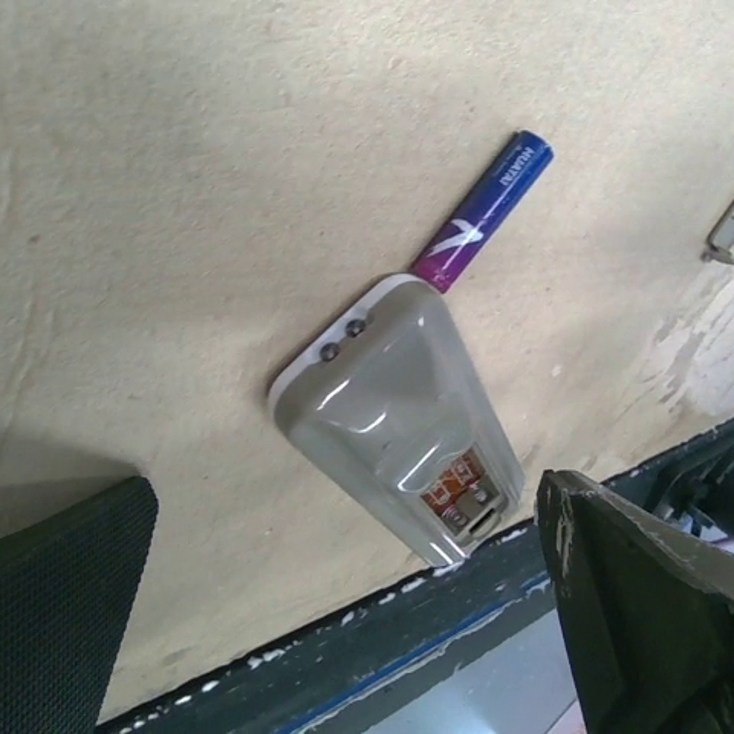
Q1. What is the fingertip distance to the purple-blue battery at 525,156?
A1. 3.4in

